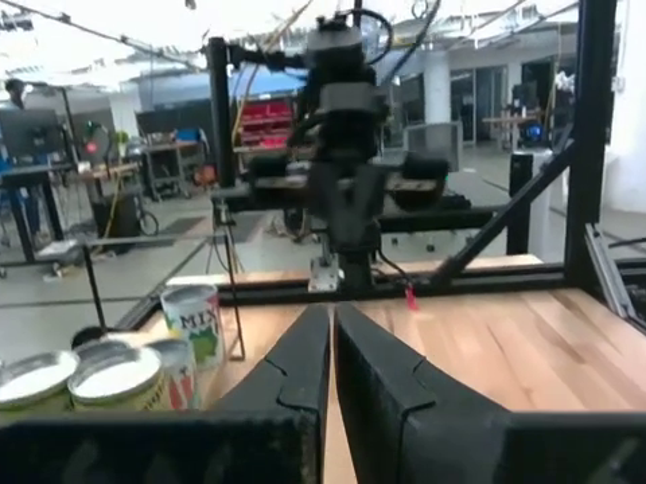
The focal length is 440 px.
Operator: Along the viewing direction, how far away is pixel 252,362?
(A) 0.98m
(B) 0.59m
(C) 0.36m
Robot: (B) 0.59m
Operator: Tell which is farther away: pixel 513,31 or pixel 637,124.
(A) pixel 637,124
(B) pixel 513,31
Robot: (B) pixel 513,31
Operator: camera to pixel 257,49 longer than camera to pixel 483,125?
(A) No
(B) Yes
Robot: (A) No
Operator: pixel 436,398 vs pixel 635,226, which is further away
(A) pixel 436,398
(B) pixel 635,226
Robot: (B) pixel 635,226
